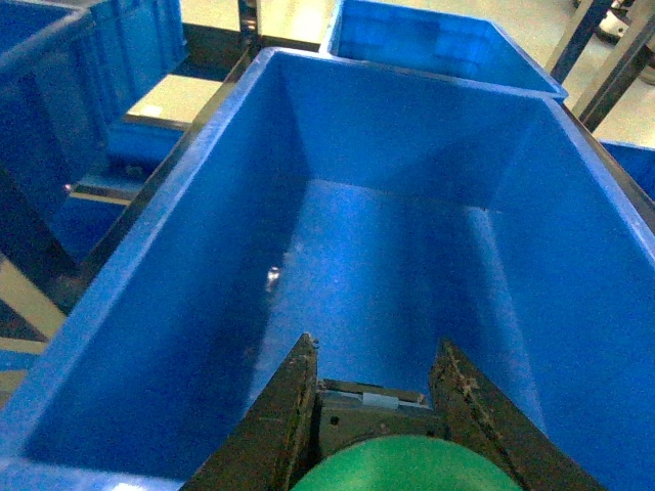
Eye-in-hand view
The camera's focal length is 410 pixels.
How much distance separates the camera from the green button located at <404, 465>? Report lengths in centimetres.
6.0

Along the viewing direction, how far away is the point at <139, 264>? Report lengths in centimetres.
22.6

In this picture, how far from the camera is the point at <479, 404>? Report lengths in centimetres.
7.4

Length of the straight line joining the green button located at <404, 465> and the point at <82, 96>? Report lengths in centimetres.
59.7

